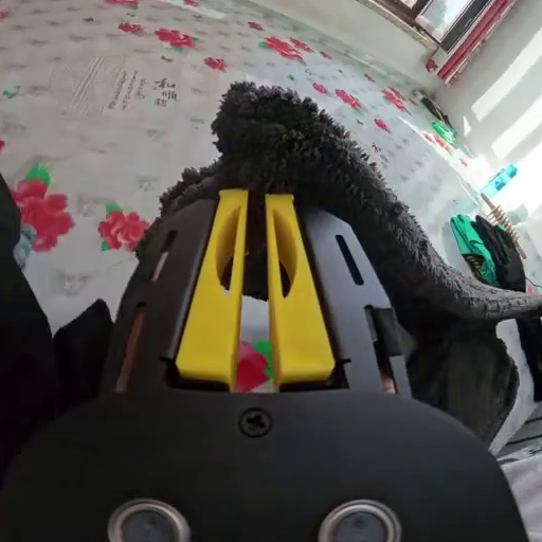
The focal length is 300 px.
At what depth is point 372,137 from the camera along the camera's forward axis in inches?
41.01

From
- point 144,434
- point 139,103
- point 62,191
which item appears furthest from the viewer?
point 139,103

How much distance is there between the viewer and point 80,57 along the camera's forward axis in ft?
1.77

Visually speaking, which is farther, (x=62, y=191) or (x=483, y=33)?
(x=483, y=33)

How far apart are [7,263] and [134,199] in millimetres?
249

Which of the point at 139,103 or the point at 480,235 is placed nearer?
the point at 139,103

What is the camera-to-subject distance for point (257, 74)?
2.872 feet

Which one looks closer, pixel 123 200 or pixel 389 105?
pixel 123 200

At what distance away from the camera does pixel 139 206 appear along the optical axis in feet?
1.57

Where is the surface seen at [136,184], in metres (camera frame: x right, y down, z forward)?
(-0.246, -0.147, 0.490)

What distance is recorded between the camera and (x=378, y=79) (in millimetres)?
1523

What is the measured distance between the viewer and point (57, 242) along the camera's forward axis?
38.4 cm

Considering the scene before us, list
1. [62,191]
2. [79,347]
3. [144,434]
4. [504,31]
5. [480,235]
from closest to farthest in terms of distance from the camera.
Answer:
[144,434]
[79,347]
[62,191]
[480,235]
[504,31]

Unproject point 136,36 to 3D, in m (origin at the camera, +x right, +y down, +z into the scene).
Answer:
(-0.434, -0.708, 0.674)

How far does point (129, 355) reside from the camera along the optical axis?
6.9cm

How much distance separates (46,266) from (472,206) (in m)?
1.62

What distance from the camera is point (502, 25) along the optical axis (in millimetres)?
1205

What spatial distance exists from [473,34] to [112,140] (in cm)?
223.8

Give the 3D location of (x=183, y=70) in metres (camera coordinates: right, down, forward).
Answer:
(-0.257, -0.566, 0.702)

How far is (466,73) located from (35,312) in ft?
8.57

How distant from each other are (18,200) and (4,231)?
13.6cm

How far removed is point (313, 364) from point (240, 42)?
126.5 cm

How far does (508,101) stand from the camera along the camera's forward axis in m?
1.36
